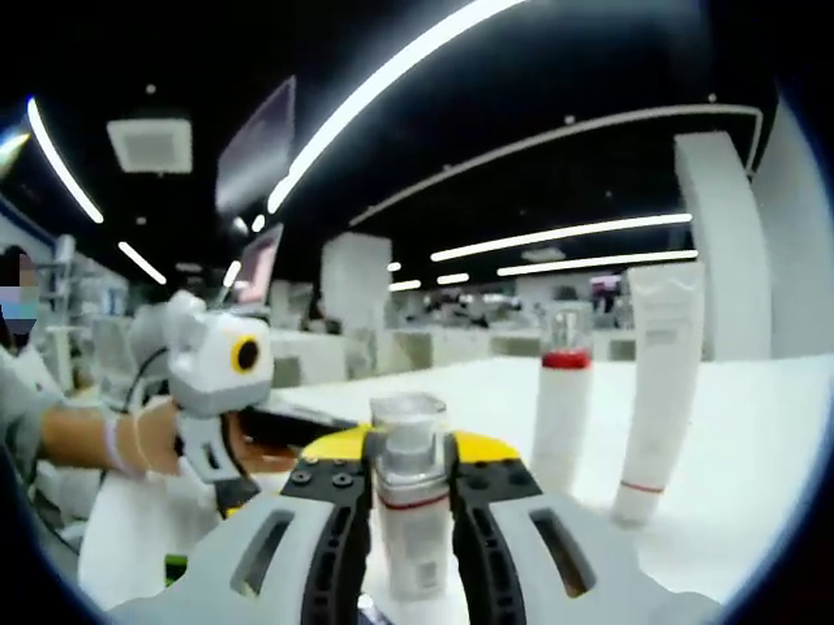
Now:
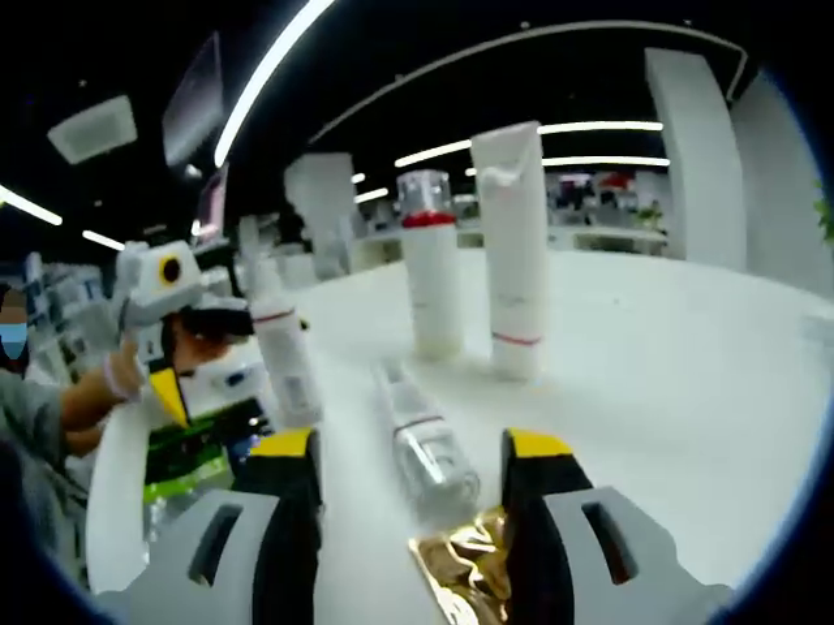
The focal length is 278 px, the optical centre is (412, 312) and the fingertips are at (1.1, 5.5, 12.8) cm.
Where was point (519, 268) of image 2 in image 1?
[664, 416]
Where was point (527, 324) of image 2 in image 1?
[662, 473]
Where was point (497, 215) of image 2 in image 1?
[655, 361]
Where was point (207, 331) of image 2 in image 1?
[266, 436]
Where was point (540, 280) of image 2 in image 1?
[683, 431]
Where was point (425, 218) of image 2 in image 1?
[572, 359]
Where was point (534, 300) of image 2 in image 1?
[672, 448]
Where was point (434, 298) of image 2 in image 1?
[566, 449]
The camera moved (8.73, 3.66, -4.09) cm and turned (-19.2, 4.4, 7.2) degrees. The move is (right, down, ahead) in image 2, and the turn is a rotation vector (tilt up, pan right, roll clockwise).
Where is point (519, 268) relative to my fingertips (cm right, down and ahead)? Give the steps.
In image 1: (664, 416)
Lens distortion: too large to triangulate
Depth ≈ 17.3 cm
Right of the camera ≈ 7.1 cm
Down from the camera ≈ -2.9 cm
Offset = (right, down, depth) − fingertips = (7.1, -2.9, 17.3) − (1.1, 5.5, 12.8) = (6.0, -8.4, 4.5) cm
Between the fingers? no
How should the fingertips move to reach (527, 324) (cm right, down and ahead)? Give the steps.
In image 1: (662, 473)
Lens distortion: too large to triangulate
Depth ≈ 18.1 cm
Right of the camera ≈ 8.0 cm
Down from the camera ≈ 0.9 cm
Offset = (right, down, depth) − fingertips = (8.0, 0.9, 18.1) − (1.1, 5.5, 12.8) = (6.9, -4.6, 5.3) cm
Between the fingers? no
